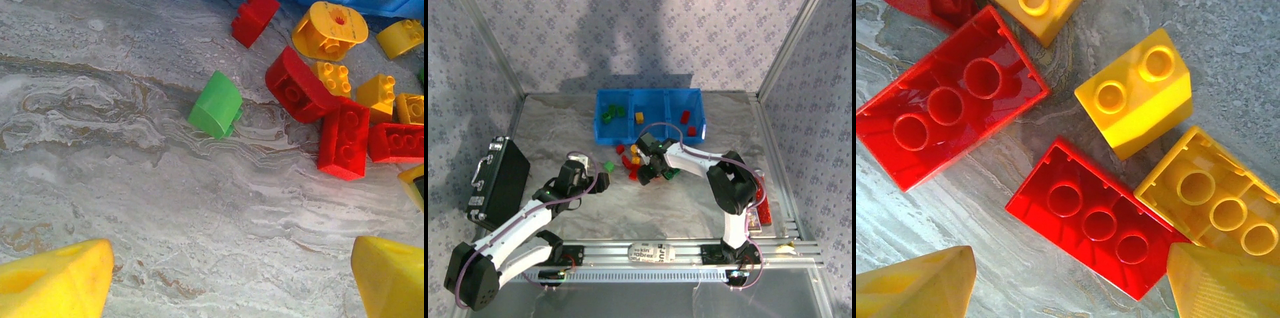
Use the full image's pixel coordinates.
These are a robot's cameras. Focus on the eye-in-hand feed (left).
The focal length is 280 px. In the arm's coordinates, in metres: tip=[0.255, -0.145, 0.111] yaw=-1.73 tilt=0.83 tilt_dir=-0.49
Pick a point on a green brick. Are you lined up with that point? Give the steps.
Green brick: pixel (217, 106)
Spot straight below the gripper: (182, 249)
Offset right in the picture ≈ 0.013 m
Offset up in the picture ≈ 0.091 m
Picture right, in the arm's axes = (cos(yaw), sin(yaw)) = (cos(-1.73), sin(-1.73)) = (-0.159, -0.987)
Picture up, in the arm's axes = (-sin(yaw), cos(yaw)) = (0.987, -0.159)
Move = offset right * picture right + offset up * picture up = 0.013 * (-0.159, -0.987) + 0.091 * (0.987, -0.159) = (0.088, -0.027) m
Target = tip + move = (0.255, -0.145) + (0.088, -0.027) = (0.343, -0.172) m
Length of the move = sqrt(0.088^2 + (-0.027)^2) = 0.092 m
Lined up (within 0.02 m)? 0.092 >= 0.02, so no
